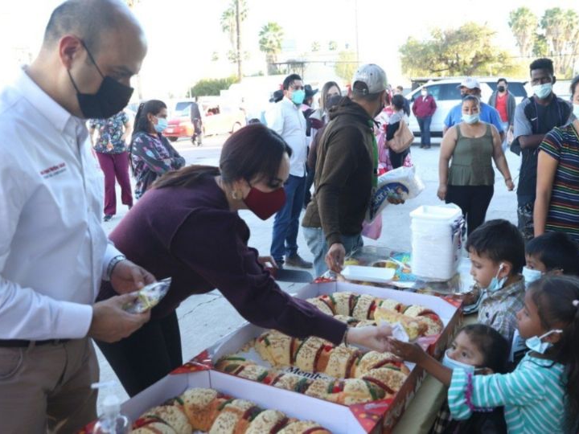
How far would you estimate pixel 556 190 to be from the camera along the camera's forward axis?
105 inches

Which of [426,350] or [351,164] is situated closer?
[426,350]

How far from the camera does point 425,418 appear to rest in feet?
5.17

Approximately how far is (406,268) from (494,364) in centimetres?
88

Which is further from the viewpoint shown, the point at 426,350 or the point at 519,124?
the point at 519,124

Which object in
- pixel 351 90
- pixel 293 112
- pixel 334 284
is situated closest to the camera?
pixel 334 284

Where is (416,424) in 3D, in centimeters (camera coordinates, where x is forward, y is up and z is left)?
(154, -62, -38)

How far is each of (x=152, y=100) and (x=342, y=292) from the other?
3.57 meters

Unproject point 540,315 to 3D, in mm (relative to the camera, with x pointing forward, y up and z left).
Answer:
(1663, -320, -817)

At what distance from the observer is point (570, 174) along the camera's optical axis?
260cm

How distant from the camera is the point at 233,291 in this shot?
1.60 meters

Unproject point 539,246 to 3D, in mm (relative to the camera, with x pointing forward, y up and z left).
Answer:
(2283, -131, -1119)

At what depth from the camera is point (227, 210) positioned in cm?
172

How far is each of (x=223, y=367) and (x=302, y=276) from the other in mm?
3353

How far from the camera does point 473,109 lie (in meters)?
4.77

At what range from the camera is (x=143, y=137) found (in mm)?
5061

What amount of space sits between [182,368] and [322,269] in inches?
66.1

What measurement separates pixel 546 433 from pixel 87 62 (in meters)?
1.75

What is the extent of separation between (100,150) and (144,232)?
5.69 meters

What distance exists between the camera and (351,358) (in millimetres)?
1769

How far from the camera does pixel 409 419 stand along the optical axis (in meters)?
1.57

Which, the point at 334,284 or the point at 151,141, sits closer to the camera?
the point at 334,284

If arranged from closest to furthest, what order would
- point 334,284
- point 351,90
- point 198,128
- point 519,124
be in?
point 334,284
point 351,90
point 519,124
point 198,128
